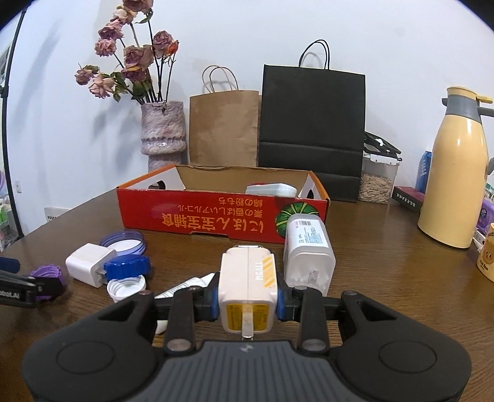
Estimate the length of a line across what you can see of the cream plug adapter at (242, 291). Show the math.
True size: about 3.0 cm
Opposite edges: (218, 291), (278, 291)
Size in pixels = 278 - 218 = 60 px
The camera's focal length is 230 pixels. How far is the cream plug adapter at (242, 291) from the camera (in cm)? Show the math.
Depth = focal length * true size / size in pixels = 230 * 3.0 / 60 = 11.5 cm
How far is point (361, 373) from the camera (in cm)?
4.1
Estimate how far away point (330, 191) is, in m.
0.525
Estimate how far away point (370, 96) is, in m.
0.511
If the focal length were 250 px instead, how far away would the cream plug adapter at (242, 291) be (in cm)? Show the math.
Depth = focal length * true size / size in pixels = 250 * 3.0 / 60 = 12.5 cm
